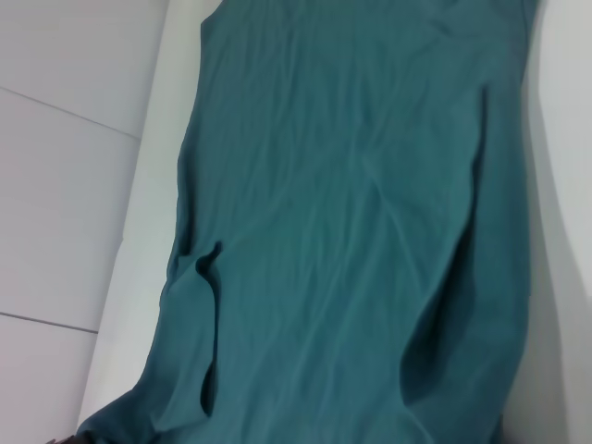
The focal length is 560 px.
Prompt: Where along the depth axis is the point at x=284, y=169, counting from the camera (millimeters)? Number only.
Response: 467

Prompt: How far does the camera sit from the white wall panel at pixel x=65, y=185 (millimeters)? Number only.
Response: 999

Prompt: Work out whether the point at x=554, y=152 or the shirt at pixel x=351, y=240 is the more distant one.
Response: shirt at pixel x=351, y=240

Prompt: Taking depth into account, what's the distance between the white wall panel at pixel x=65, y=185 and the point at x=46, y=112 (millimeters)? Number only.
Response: 140

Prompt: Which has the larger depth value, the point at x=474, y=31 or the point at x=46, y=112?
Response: point at x=46, y=112

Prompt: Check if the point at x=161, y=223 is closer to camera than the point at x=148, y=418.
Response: no

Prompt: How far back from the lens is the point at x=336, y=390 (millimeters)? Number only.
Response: 317

